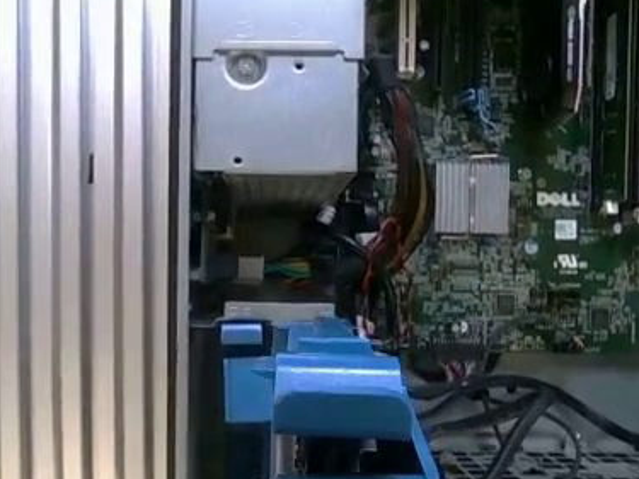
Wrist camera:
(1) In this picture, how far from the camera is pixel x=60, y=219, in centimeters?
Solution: Looks like 41.1 centimeters.
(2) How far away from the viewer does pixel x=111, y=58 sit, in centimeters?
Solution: I'd say 42.3 centimeters.
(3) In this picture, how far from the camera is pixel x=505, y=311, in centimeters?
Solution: It's 41.5 centimeters away.
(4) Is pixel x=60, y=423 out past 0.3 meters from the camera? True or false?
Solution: true
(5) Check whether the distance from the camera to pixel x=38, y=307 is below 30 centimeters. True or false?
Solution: false
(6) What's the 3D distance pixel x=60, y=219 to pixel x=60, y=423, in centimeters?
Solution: 12.8 centimeters or so.
